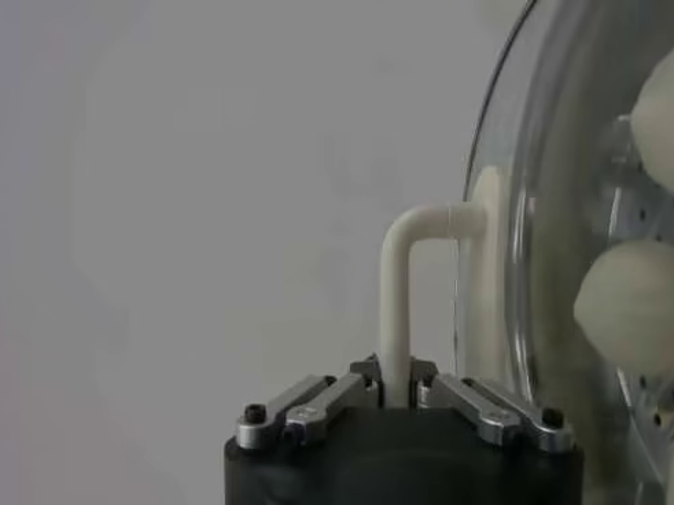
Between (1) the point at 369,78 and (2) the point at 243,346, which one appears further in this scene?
(1) the point at 369,78

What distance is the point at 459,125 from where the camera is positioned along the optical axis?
1.763 feet

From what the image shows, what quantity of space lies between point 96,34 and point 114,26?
23 millimetres

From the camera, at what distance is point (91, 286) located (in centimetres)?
51.8

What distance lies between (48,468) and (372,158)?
48.2 centimetres

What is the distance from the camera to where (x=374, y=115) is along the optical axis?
54.4 cm

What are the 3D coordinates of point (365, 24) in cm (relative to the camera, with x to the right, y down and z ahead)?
(3.7, -28.4, 56.4)

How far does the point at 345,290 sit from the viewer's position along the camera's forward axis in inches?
20.24

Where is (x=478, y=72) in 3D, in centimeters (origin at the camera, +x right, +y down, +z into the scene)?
(17.4, -22.1, 54.5)

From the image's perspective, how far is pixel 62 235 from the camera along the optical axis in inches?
20.72

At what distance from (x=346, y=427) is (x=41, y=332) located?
0.47m

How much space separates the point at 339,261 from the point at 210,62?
0.29 m

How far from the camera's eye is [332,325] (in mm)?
508

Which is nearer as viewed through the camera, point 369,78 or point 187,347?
point 187,347

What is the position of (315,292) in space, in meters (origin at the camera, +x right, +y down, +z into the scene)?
(-0.023, 0.046, 0.514)

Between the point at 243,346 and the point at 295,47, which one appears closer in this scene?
the point at 243,346

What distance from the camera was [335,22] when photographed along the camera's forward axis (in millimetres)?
566

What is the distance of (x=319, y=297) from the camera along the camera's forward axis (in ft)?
1.69

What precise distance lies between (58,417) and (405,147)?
1.581 feet

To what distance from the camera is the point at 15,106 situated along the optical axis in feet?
1.80

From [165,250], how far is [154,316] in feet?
0.24
